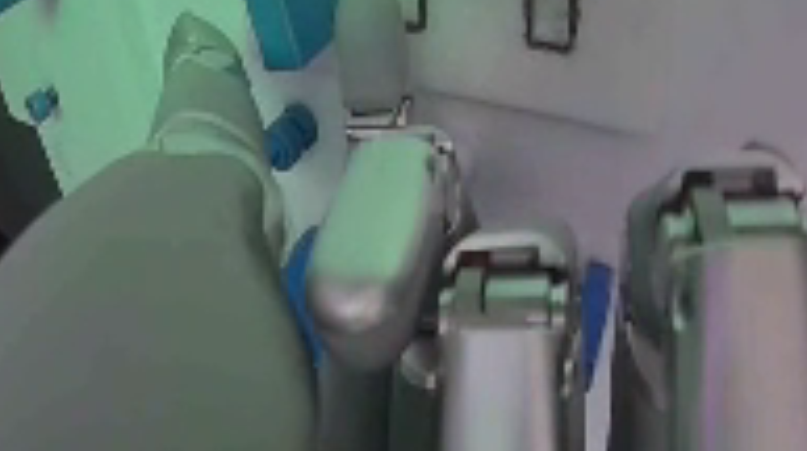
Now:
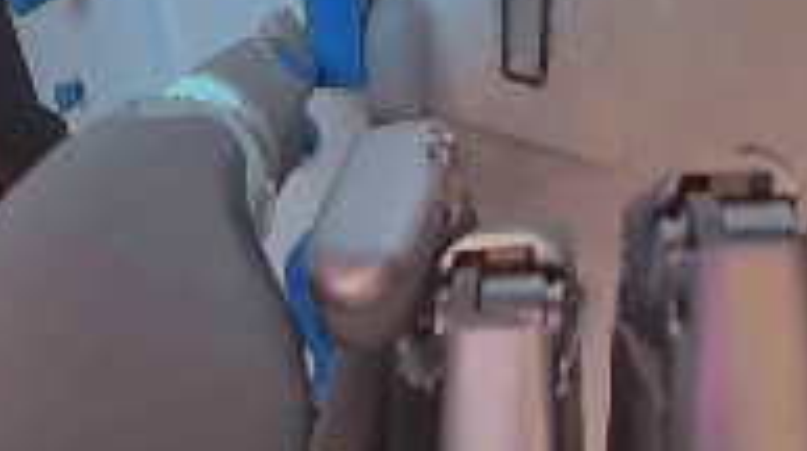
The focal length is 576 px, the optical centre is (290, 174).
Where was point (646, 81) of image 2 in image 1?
[680, 42]
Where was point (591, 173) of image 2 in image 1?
[622, 142]
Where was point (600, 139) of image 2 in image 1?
[634, 107]
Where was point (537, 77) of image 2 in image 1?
[564, 43]
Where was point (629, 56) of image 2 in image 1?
[665, 14]
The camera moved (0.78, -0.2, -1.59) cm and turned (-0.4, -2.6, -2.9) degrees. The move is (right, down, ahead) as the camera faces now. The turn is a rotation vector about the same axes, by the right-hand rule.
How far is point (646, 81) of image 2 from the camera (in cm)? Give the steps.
In image 1: (680, 42)
Lens distortion: too large to triangulate
Depth ~ 11.9 cm
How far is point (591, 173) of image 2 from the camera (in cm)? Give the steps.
In image 1: (622, 142)
Lens distortion: too large to triangulate
Depth ~ 13.7 cm
